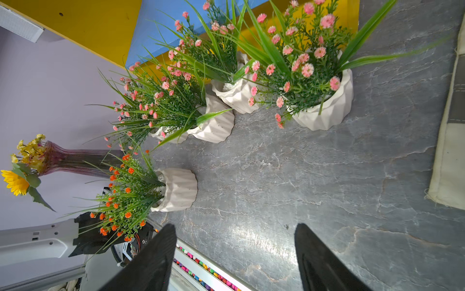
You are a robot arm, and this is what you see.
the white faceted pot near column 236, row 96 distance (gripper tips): 0.233 metres
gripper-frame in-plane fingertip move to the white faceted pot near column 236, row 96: right 0.002 metres, up 0.025 metres
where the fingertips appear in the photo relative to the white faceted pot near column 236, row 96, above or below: below
